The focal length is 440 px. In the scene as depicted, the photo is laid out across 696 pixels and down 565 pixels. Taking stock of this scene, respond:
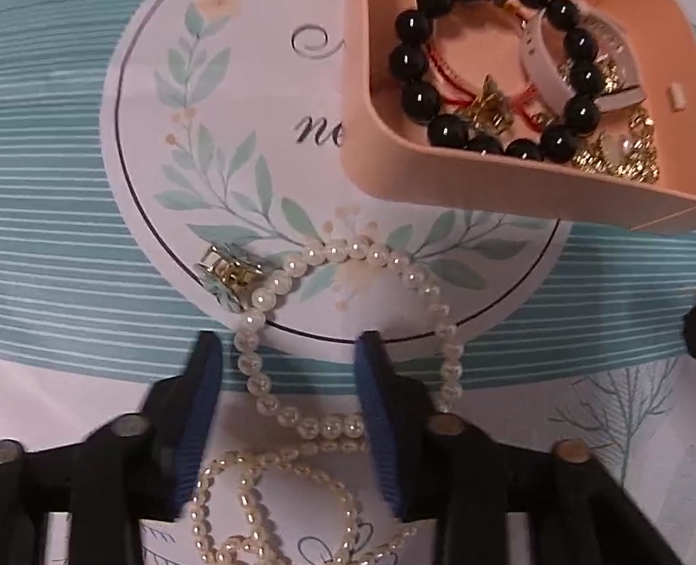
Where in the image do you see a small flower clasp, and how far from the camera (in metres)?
(231,275), 0.137 metres

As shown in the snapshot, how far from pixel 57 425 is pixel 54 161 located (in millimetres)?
99

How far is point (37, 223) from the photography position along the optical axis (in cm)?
13.0

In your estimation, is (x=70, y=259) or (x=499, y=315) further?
(x=499, y=315)

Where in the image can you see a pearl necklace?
(263, 388)

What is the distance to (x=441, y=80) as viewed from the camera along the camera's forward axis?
0.16 m

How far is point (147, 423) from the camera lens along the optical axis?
0.249ft

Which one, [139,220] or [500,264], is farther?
[500,264]

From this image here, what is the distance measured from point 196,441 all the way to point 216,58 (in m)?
0.14

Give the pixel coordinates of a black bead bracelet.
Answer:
[416,27]

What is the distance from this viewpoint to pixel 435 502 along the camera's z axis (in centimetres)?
7.2

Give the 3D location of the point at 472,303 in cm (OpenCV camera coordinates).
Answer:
(4.5, 0.8, 15.5)

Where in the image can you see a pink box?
[515, 197]

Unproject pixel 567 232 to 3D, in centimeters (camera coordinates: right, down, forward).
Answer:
(9.3, -1.8, 16.7)

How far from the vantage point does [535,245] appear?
0.16m

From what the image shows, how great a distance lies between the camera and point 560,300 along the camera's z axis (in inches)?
6.41

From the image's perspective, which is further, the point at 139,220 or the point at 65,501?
the point at 139,220

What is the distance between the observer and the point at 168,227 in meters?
0.14

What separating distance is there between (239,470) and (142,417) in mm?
68

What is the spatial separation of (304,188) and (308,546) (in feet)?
0.42

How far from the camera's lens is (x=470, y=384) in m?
0.15
